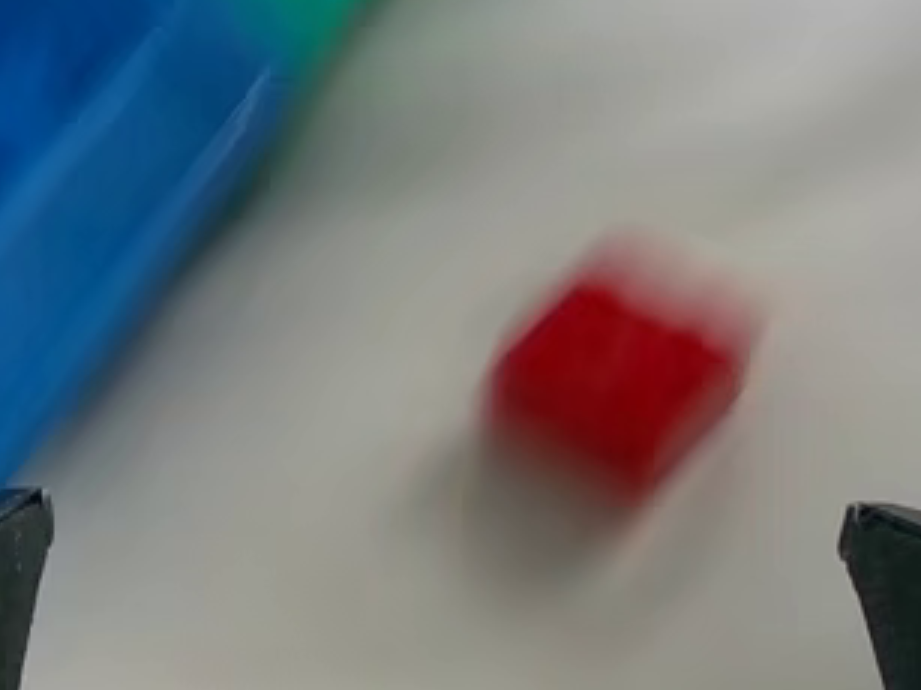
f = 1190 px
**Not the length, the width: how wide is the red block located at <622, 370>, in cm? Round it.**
3 centimetres

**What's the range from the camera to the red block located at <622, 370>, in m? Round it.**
0.19 metres

